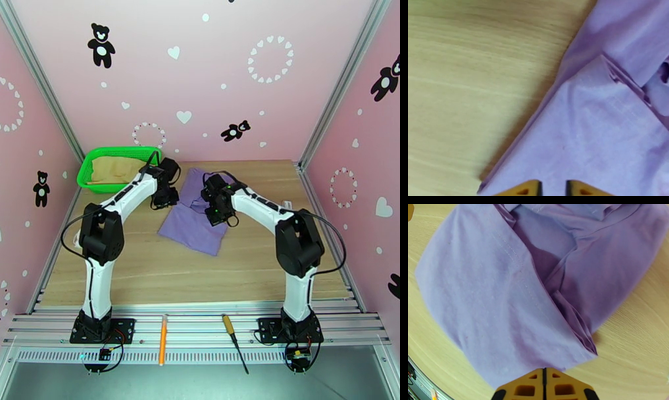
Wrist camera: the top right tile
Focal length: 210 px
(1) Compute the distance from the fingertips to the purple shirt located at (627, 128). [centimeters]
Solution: 12.1
